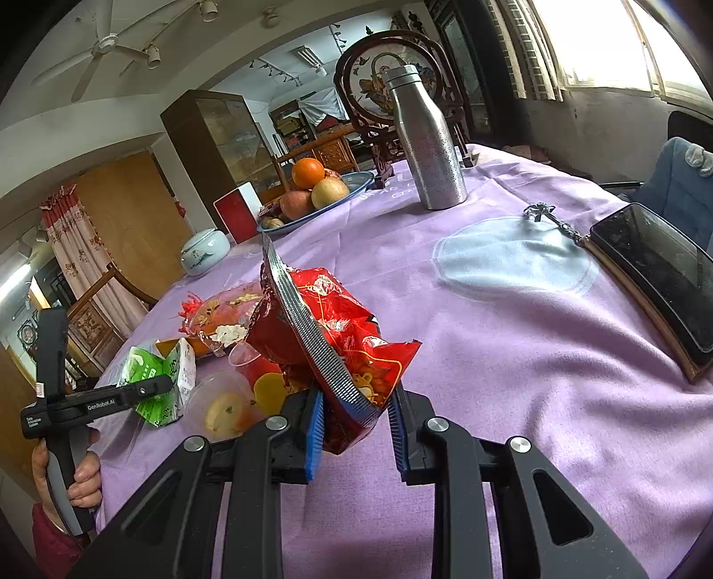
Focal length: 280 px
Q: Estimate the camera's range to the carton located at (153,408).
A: 8.0in
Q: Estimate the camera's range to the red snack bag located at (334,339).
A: 4.1in
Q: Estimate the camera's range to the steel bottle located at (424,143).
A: 12.3in
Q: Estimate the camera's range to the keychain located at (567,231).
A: 8.0in
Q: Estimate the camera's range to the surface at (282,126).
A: 151.4in
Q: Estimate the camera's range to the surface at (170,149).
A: 76.5in
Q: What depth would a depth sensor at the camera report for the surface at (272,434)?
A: 2.8in
